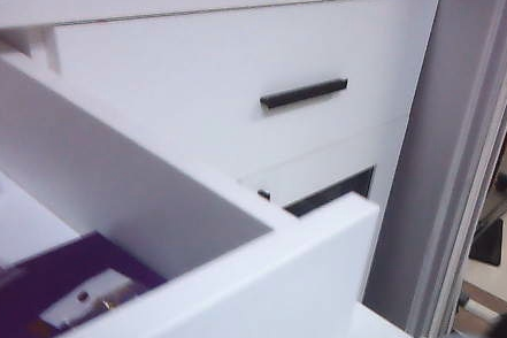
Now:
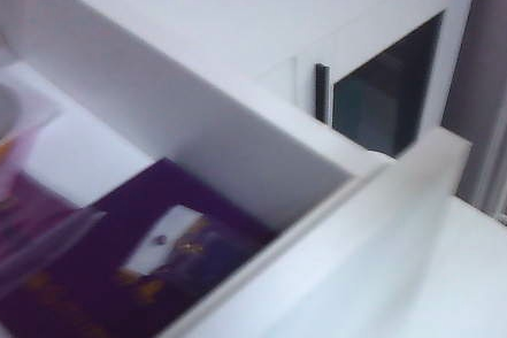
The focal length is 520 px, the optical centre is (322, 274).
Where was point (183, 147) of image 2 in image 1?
[118, 225]
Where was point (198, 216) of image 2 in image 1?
[125, 281]
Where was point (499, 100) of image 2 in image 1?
[422, 248]
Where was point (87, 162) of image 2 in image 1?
[18, 235]
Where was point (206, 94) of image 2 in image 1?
[147, 165]
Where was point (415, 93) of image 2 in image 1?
hidden
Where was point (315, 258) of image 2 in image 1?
[230, 274]
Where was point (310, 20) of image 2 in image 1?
[255, 151]
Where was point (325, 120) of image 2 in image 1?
hidden
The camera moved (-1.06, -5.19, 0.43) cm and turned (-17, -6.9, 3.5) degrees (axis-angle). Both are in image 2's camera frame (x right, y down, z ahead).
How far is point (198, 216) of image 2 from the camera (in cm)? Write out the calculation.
Match in image 1: (125, 281)
Lens distortion: small
Without the rotation = (125, 281) rotated by (17, 6.9, -3.5) degrees = (184, 136)
Parallax in y = 136 - 216 = -80 px
Pixels from centre = 136 - 274 = -138 px
Depth = (focal length * move down - pixels from centre * move ahead) / parallax = (520 * (-5.19) - (-138) * 0.43) / (-80) = (-2698.8 - (-59.34)) / (-80) = -2639.46 / (-80) = 33.0 cm
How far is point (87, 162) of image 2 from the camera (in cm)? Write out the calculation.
Match in image 1: (18, 235)
Lens distortion: small
Without the rotation = (18, 235) rotated by (17, 6.9, -3.5) degrees = (75, 97)
Parallax in y = 97 - 162 = -65 px
Pixels from centre = 97 - 274 = -177 px
Depth = (focal length * move down - pixels from centre * move ahead) / parallax = (520 * (-5.19) - (-177) * 0.43) / (-65) = (-2698.8 - (-76.11)) / (-65) = -2622.69 / (-65) = 40.3 cm
